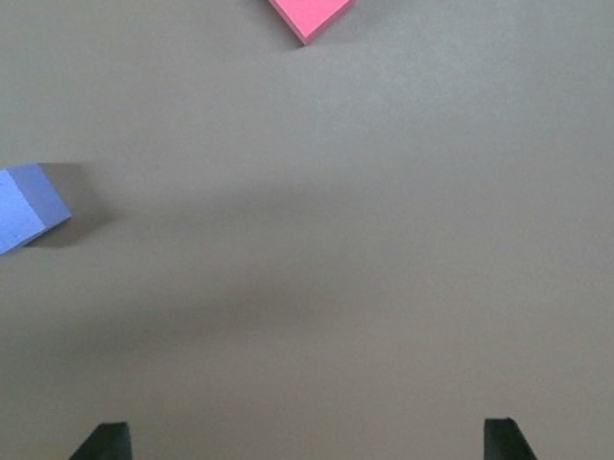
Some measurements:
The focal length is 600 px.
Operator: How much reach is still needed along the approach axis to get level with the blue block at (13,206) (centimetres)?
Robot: 34.4 centimetres
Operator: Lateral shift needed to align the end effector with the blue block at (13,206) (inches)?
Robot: left: 10.6 inches
